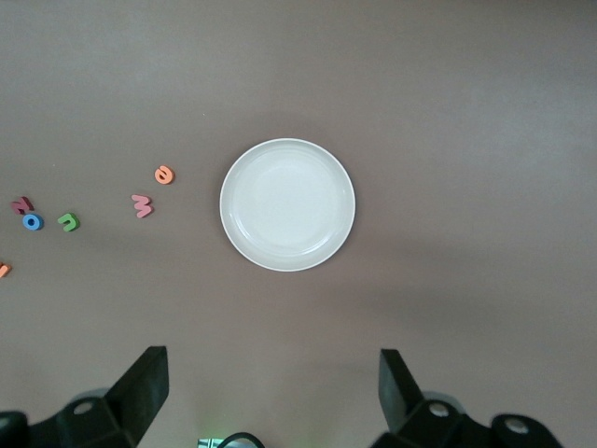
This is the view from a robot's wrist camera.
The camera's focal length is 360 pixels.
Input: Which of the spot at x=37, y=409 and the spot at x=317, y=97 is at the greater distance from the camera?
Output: The spot at x=37, y=409
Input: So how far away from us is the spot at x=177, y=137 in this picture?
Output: Around 21 in
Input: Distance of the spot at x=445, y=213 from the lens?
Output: Around 22 in
